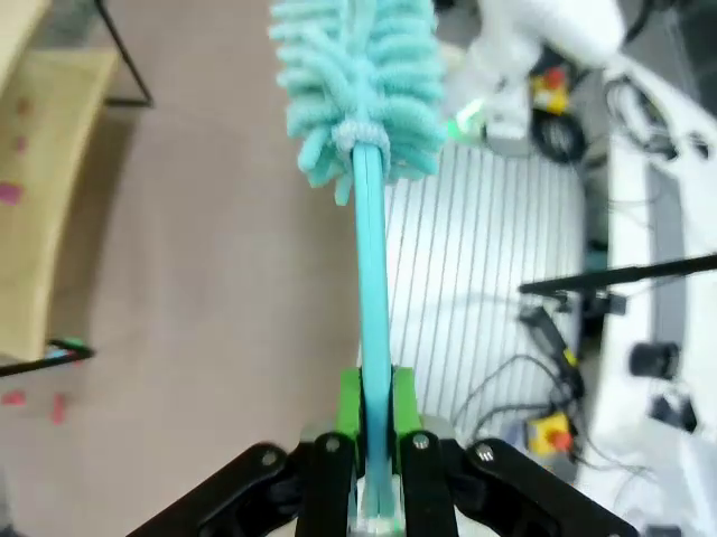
What distance is point (513, 421) from the camera at? Don't use digits. Seventy-seven centimetres.
Who's farther from the camera here, point (566, 79) or point (350, 337)? Point (566, 79).
Say the depth of point (108, 318). Don't use digits. Fifty-one centimetres.
What distance is point (260, 371) from the camera at? Don't use digits. Fifty-five centimetres.
how far point (204, 172) from point (513, 421)
Don't use digits. Seventy-four centimetres.
Estimate depth: point (204, 172). Don't use digits. Fifty-six centimetres.
How far into the scene is point (95, 271), counting from the camera? Don't use digits. Fifty-two centimetres.
